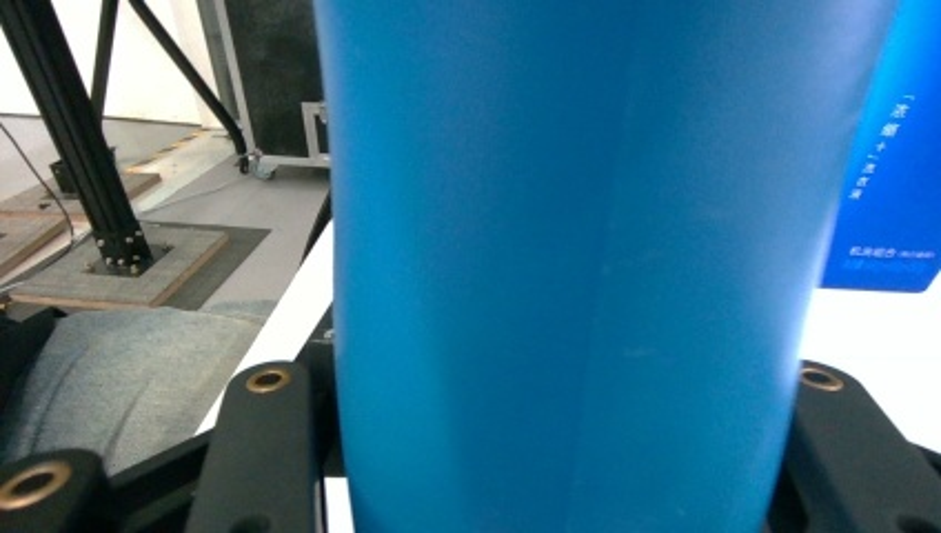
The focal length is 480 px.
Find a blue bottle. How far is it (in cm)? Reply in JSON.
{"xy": [578, 243], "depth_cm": 4.5}
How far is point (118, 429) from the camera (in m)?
0.300
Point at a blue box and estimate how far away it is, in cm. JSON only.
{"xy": [886, 167], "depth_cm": 24.9}
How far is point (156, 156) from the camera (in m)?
2.150
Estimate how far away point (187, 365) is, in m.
0.325
